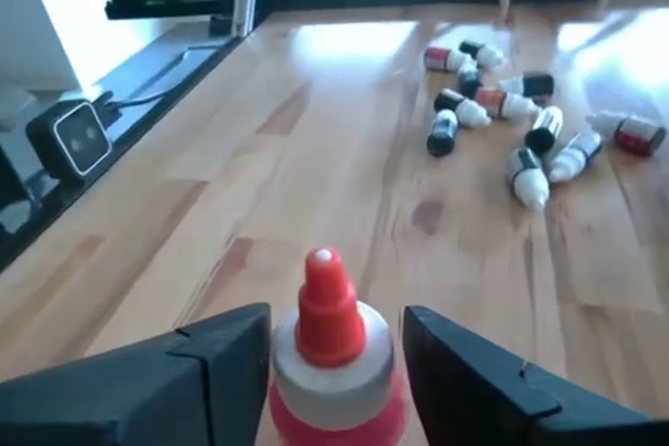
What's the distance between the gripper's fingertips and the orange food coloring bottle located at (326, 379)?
0.7in.
